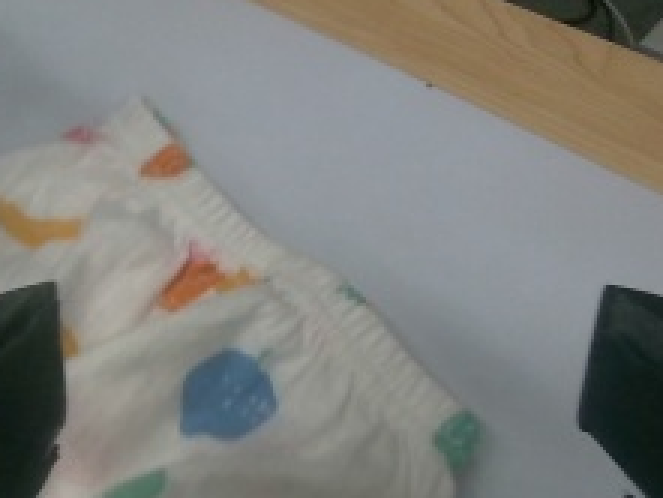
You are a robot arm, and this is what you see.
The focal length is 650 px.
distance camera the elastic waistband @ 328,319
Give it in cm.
about 18.6 centimetres

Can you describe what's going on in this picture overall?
A white piece of clothing with colourful printed shapes and a gathered, stretchy edge lies on a pale, bluish surface. A strip of light wood runs along the upper right, with some cables just beyond it. Dark parts of a gripper show at the sides of the view.

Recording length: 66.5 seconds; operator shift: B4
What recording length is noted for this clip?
The recording length is noted as 66.5 seconds.

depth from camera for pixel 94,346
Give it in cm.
about 19.4 centimetres

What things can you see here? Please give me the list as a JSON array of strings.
["patterned white garment", "pale bluish surface", "light wooden edge", "gripper fingers", "cables"]

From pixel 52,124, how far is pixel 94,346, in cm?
about 11.0 centimetres

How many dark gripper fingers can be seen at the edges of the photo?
There are two dark gripper fingers, one on each side.

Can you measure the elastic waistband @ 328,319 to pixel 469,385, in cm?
about 4.8 centimetres

